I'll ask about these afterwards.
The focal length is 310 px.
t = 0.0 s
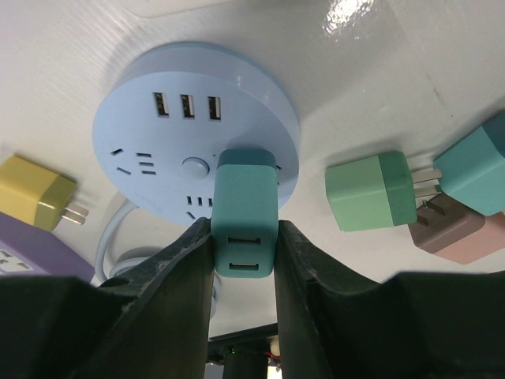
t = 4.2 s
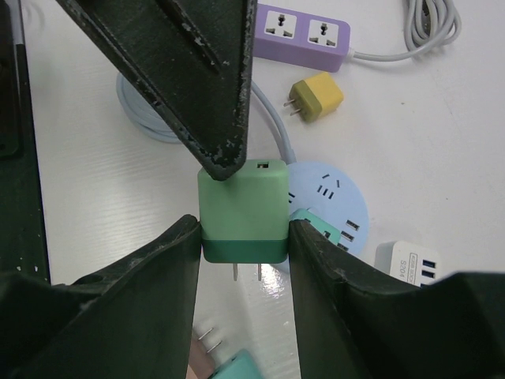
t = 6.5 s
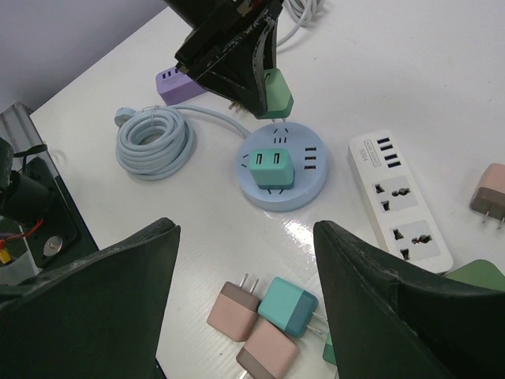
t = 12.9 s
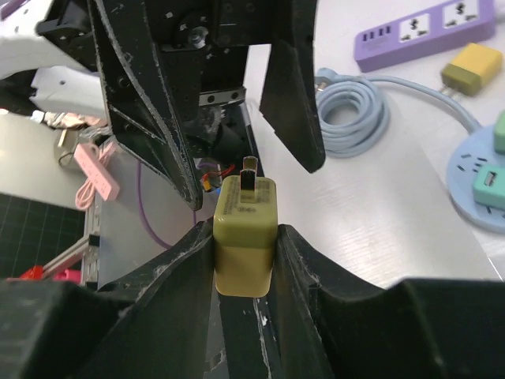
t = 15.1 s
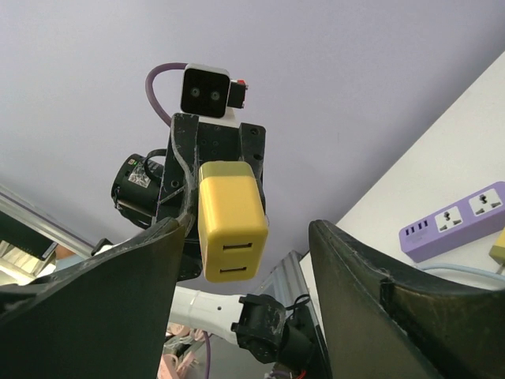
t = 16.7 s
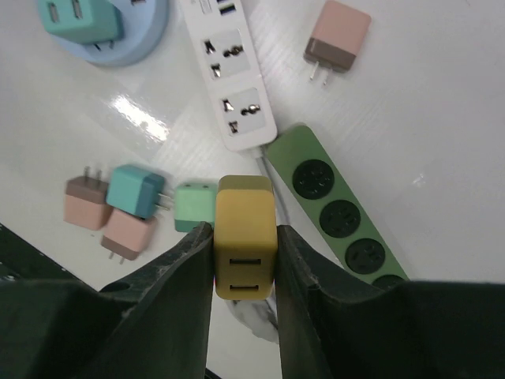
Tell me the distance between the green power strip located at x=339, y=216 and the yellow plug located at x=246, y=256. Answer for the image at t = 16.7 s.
The distance is about 7.1 inches.

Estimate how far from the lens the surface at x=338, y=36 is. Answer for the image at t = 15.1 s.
Roughly 24.7 inches from the viewpoint.

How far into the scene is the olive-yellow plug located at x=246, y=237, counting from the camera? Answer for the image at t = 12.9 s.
Its depth is about 5.0 inches.

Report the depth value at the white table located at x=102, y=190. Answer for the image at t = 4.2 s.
Estimated at 11.9 inches.

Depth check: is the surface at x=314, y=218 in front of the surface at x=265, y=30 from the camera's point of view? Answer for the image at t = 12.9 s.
No.

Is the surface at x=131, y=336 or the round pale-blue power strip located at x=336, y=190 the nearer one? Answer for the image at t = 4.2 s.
The surface at x=131, y=336 is closer.

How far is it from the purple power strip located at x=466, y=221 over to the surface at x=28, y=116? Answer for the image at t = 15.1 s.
Roughly 32.8 inches in a straight line.

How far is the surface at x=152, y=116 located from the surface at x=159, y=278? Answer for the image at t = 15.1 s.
Approximately 24.1 inches.

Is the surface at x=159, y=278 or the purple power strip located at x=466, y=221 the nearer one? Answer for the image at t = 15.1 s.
The surface at x=159, y=278 is in front.

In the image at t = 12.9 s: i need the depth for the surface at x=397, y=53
That's 15.8 inches.

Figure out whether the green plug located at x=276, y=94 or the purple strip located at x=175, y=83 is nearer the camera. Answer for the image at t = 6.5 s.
The green plug is nearer the lens.

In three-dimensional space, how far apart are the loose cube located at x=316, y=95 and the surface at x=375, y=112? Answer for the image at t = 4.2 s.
Just about 3.2 inches.

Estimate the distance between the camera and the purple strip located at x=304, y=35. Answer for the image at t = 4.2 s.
The purple strip located at x=304, y=35 sits about 13.4 inches away.

